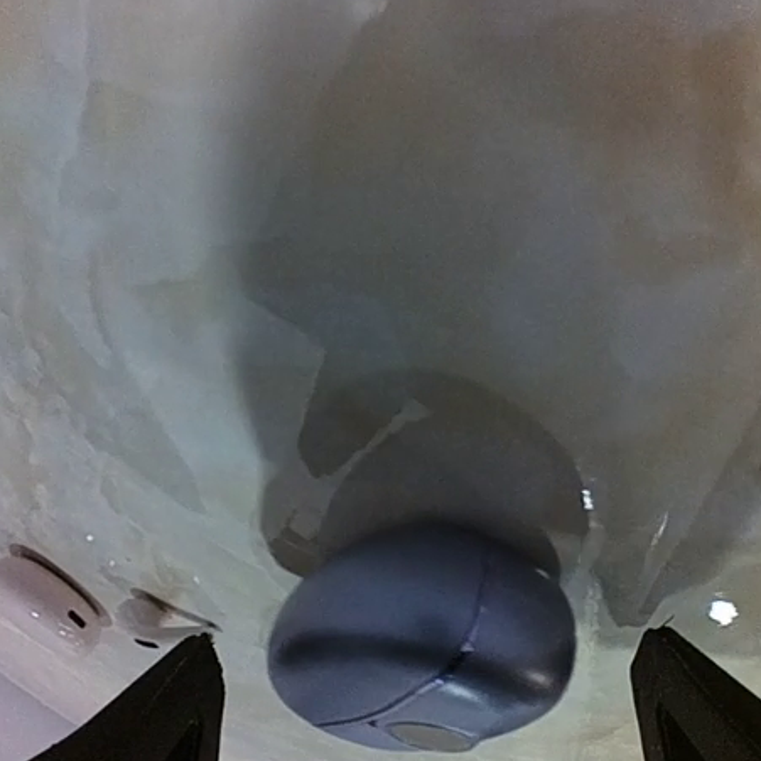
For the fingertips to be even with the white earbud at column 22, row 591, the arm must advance 50 mm.
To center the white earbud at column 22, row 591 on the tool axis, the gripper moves 140 mm to the left and 48 mm down.
